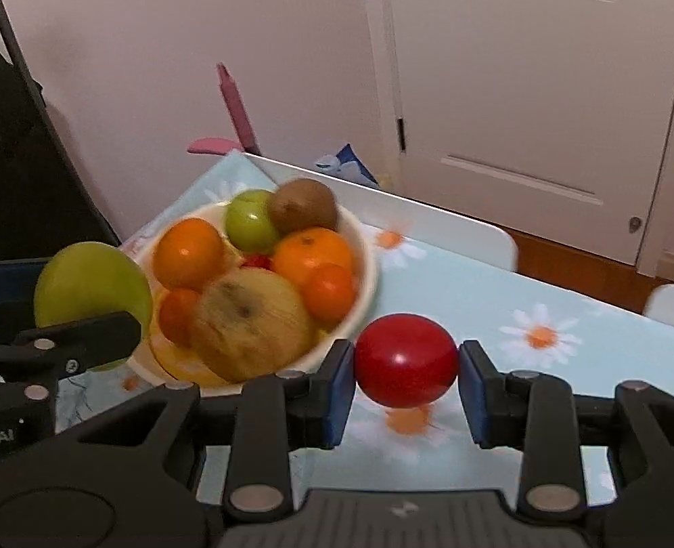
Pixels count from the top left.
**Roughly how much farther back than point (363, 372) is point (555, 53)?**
879 millimeters

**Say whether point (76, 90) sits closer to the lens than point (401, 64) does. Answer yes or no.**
yes

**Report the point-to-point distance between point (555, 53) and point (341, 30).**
547 millimeters

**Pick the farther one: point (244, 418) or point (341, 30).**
point (341, 30)

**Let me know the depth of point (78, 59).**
704 millimeters

